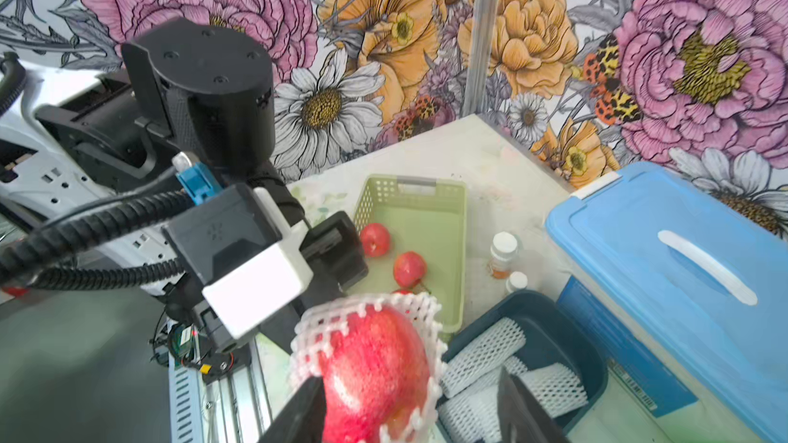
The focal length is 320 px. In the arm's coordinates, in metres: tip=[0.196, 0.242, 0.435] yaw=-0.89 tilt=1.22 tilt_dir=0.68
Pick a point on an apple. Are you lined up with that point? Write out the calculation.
Apple: pixel (374, 377)
Where the gripper would land if lowered straight down: (415, 429)
Error right in the image ≈ -0.016 m
Error up in the image ≈ 0.015 m
Image right, in the arm's axes = (cos(yaw), sin(yaw)) = (cos(-0.89), sin(-0.89)) = (0.629, -0.777)
Image up, in the arm's axes = (-sin(yaw), cos(yaw)) = (0.777, 0.629)
Move = error right × image right + error up × image up = -0.016 × (0.629, -0.777) + 0.015 × (0.777, 0.629) = (0.002, 0.022) m
New position = tip + move = (0.196, 0.242) + (0.002, 0.022) = (0.198, 0.264) m
Distance to move = √(0.002² + 0.022²) = 0.022 m
Lined up (within 0.02 m)? 0.022 ≥ 0.02, so no
